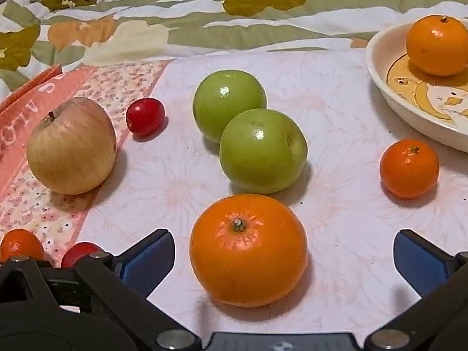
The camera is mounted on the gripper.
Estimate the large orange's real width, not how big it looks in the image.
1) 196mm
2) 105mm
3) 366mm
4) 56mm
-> 4) 56mm
